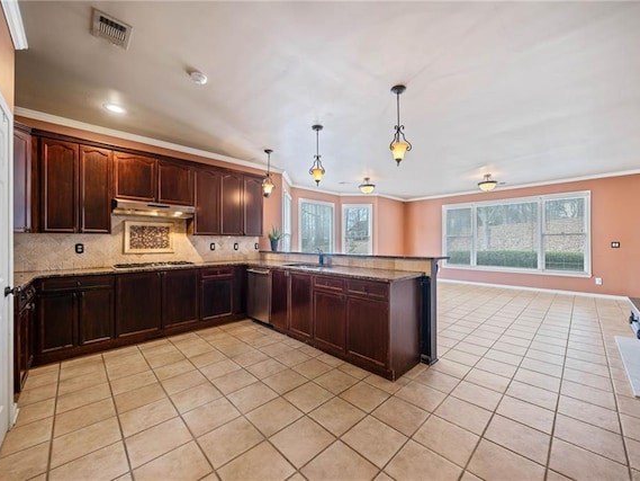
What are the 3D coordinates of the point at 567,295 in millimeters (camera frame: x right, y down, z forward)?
(5502, 1222, 5928)

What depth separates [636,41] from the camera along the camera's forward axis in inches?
75.9

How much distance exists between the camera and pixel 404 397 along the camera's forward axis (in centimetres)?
225

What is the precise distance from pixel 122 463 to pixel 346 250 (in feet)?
23.5

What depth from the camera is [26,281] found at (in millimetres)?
2761

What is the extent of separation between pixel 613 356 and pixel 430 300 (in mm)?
2132

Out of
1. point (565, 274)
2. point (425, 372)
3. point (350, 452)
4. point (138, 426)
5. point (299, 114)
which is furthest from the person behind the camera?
point (565, 274)

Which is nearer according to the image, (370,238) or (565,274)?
(565,274)

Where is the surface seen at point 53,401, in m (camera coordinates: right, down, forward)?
(-2.09, 1.27, 2.33)

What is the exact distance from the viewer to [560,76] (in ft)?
7.74

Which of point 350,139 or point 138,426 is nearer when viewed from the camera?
point 138,426

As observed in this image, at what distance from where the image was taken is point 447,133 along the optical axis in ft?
12.2

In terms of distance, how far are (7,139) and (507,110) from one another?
4.40m

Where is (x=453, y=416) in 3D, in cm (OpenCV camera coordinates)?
(98, 127, 198)

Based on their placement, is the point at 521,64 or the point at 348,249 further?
the point at 348,249

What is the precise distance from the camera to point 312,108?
3124 millimetres

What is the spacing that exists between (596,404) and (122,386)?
3880 millimetres

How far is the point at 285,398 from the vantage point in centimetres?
228

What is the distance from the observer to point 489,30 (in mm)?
1880

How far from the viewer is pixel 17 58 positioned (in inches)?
95.1

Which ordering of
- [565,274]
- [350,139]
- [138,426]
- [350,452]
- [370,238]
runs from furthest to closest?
[370,238], [565,274], [350,139], [138,426], [350,452]

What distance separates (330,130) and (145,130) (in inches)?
96.1

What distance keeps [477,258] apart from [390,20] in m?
7.19
